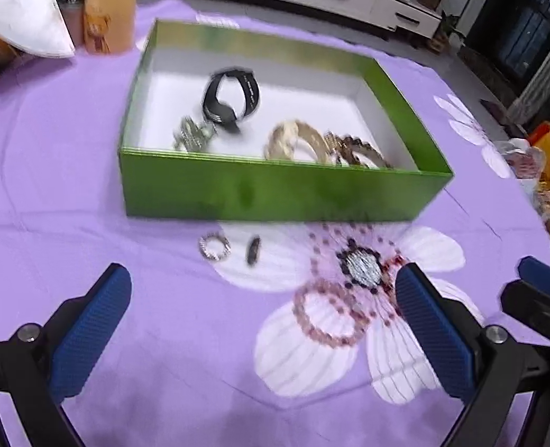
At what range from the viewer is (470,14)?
2018mm

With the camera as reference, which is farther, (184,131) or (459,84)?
(459,84)

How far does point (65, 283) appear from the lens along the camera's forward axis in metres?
0.188

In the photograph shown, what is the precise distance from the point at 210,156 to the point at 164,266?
8.7cm

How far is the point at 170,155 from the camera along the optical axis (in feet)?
0.606

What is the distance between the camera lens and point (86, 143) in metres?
0.254

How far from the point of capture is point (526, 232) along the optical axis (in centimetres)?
38.9

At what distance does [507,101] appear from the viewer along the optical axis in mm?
2022

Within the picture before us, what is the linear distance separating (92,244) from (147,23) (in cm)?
38.0

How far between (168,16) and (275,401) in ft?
1.741

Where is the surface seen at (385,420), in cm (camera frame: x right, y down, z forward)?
(8.3, 15.1, 20.2)

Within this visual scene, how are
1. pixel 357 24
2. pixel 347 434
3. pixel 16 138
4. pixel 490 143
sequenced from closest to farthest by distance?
pixel 347 434
pixel 16 138
pixel 490 143
pixel 357 24

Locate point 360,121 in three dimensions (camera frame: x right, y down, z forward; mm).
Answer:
(112, -128, 395)

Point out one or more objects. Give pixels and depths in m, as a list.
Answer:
- watch (233,99): 0.346 m
- green box (289,192): 0.236 m

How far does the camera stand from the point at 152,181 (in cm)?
20.1

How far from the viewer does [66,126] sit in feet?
0.837

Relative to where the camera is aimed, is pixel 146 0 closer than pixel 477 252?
No

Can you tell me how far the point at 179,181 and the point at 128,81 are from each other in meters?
0.200
